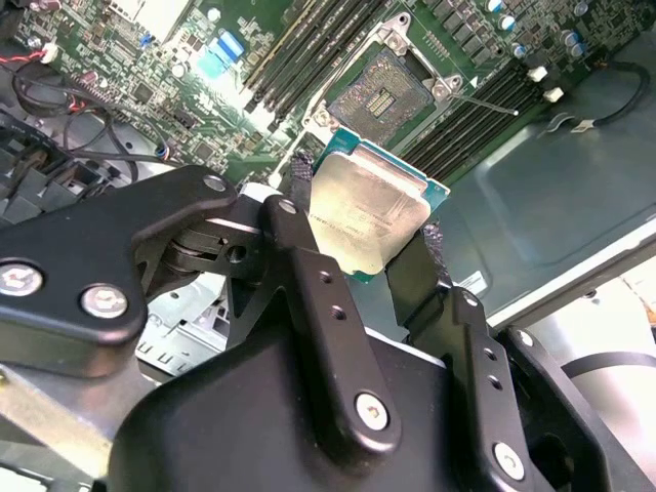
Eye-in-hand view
Question: Tell me the depth offset from the spot at pixel x=252, y=67 to the spot at pixel x=595, y=324. In cm, please.
Answer: 7.3 centimeters

Question: the camera and the spot at pixel x=204, y=24 less than 60 centimeters apart?
Answer: yes

Question: Determine the distance from the spot at pixel x=550, y=69 to the spot at pixel x=165, y=207. In cm, please.
Answer: 28.7 centimeters

Question: Does the spot at pixel x=81, y=216 appear deeper in the image than the spot at pixel x=550, y=69?
Answer: no

Question: I'm trying to figure out if the spot at pixel x=165, y=207 or the spot at pixel x=425, y=207 is closer to the camera. Which?
Answer: the spot at pixel x=165, y=207

Question: Estimate the true distance between the spot at pixel x=425, y=207 and the spot at pixel x=81, y=216. In cm, please.
Answer: 10.2 centimeters

